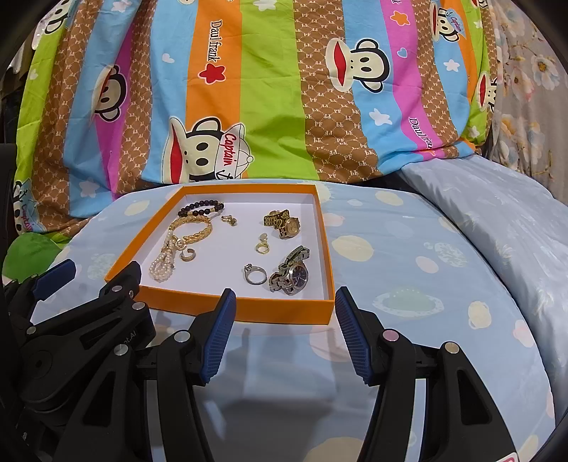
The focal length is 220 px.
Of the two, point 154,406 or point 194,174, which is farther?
point 194,174

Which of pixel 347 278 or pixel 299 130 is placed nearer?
pixel 347 278

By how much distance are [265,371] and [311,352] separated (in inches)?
1.39

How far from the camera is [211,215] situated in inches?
11.72

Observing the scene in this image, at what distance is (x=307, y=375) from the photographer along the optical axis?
12.8 cm

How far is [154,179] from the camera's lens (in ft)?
1.42

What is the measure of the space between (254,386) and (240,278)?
4.17 inches

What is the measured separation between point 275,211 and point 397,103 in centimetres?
50.2

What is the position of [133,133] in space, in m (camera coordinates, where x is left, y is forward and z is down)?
(0.415, 0.445, -0.291)

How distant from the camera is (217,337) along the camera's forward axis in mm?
82

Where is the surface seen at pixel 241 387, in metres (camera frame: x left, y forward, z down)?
(0.029, 0.120, 0.098)

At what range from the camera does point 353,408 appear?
0.347ft

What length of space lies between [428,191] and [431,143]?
238 millimetres

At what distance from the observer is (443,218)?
29.8cm

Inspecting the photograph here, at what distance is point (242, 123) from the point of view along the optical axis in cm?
43.9

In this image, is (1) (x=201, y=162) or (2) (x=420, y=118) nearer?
(1) (x=201, y=162)

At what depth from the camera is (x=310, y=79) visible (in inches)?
17.02
